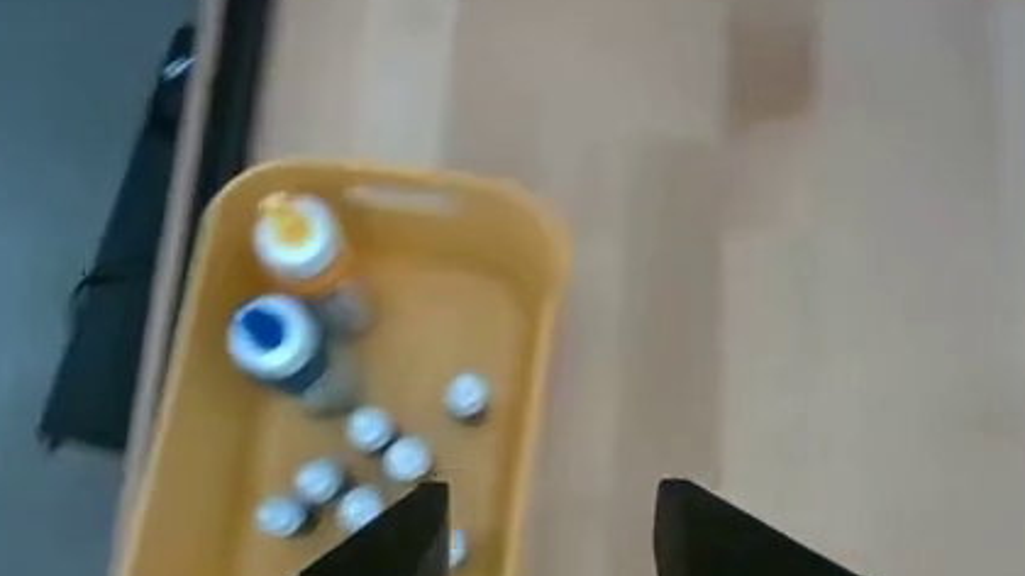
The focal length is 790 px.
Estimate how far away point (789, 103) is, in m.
0.401
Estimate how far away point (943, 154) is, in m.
0.392
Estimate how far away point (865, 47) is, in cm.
40.7
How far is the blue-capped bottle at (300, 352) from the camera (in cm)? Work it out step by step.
Physical size ≈ 2.8 cm
Opposite edges: (268, 385), (323, 330)
Apparent size = √((323 − 268)² + (385 − 330)²) = 78 px
Distance = focal length × physical size / apparent size = 790 × 2.8 / 78 = 28.4 cm
